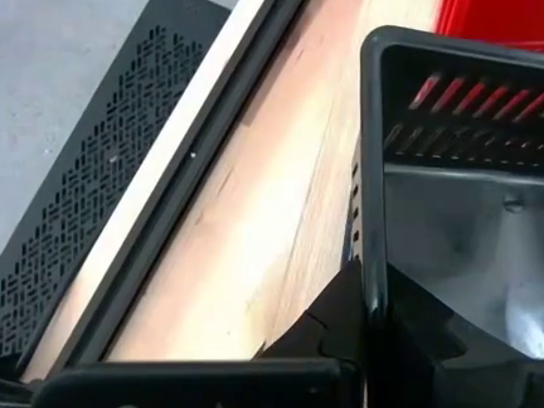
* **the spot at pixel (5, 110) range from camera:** 127.6 centimetres
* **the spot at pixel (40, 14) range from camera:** 131.0 centimetres
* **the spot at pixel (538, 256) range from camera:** 15.3 centimetres
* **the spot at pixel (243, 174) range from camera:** 27.1 centimetres
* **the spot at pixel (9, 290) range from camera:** 58.3 centimetres
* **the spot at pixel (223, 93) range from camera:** 26.7 centimetres
